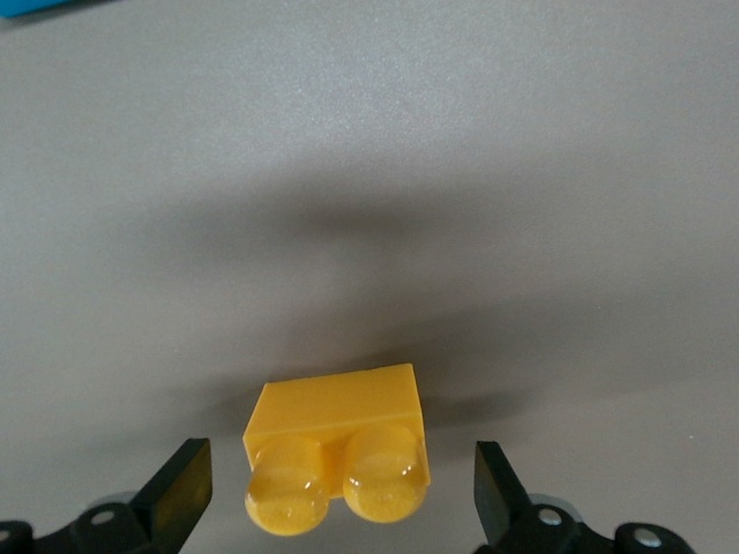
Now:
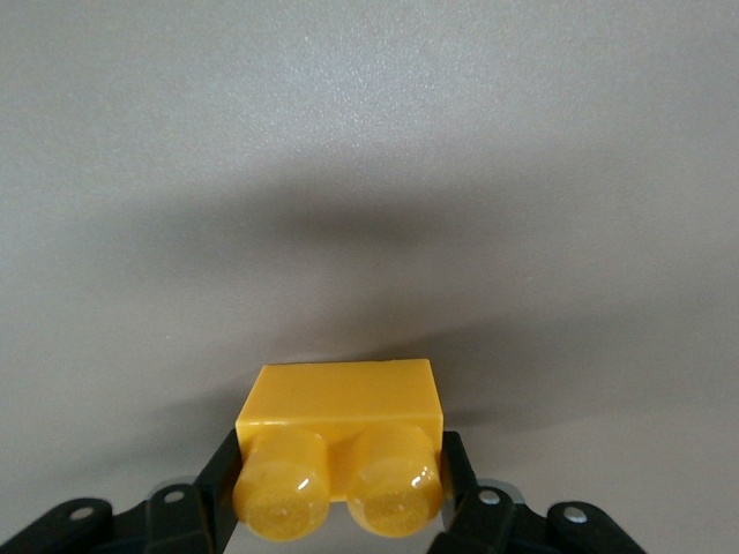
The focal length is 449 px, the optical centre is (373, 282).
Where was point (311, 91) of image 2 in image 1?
[303, 137]
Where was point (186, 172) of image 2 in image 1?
[192, 207]
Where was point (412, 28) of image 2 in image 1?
[393, 83]
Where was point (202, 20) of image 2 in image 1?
[207, 76]
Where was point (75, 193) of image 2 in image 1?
[93, 225]
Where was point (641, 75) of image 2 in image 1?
[595, 124]
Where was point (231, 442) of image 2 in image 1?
on the gripper
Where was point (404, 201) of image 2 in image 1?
[386, 233]
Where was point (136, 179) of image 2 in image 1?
[148, 213]
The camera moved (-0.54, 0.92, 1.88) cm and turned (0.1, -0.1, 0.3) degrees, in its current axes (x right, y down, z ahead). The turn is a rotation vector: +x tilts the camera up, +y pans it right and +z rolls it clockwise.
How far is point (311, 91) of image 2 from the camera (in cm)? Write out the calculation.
Match in image 1: (303, 137)
Lens distortion: small
Without the rotation = (303, 137) rotated by (-0.1, 0.1, -0.3) degrees = (303, 138)
Disparity in y = 138 − 91 = 47 px
Pixels from centre = 138 − 282 = -144 px
Depth = (focal length × move down − pixels from centre × move ahead) ÷ disparity = (449 × 0.92 − (-144) × 1.88) ÷ 47 = (413.08 − (-270.72)) ÷ 47 = 683.8 ÷ 47 = 14.5 cm
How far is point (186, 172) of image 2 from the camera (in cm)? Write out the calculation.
Match in image 1: (192, 207)
Lens distortion: small
Without the rotation = (192, 207) rotated by (-0.1, 0.1, -0.3) degrees = (193, 209)
Disparity in y = 209 − 172 = 37 px
Pixels from centre = 209 − 282 = -73 px
Depth = (focal length × move down − pixels from centre × move ahead) ÷ disparity = (449 × 0.92 − (-73) × 1.88) ÷ 37 = (413.08 − (-137.24)) ÷ 37 = 550.32 ÷ 37 = 14.9 cm
